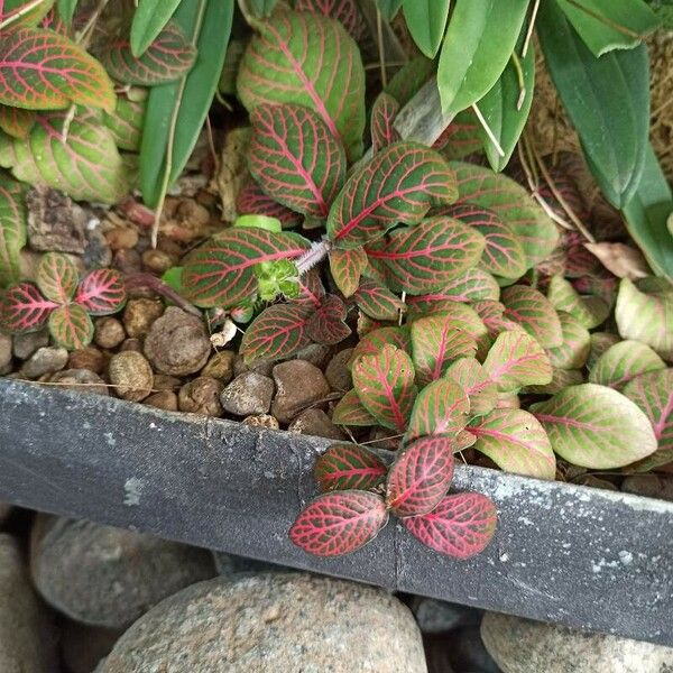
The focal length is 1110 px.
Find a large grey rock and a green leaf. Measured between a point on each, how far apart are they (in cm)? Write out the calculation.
Large grey rock: at (109, 570), depth ≈ 75.4 cm
Green leaf: at (307, 72), depth ≈ 70.8 cm
Gap in the image plane ≈ 35.6 cm
Depth gap = 75.4 - 70.8 = 4.6 cm
Total distance = sqrt(gap in the image plane^2 + depth gap^2) = sqrt(35.6^2 + 4.6^2) = 35.9 cm
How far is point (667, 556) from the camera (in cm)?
61.8
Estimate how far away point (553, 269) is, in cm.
73.9
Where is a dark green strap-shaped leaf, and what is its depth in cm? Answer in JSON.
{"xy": [507, 109], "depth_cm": 66.7}
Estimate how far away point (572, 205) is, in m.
0.745
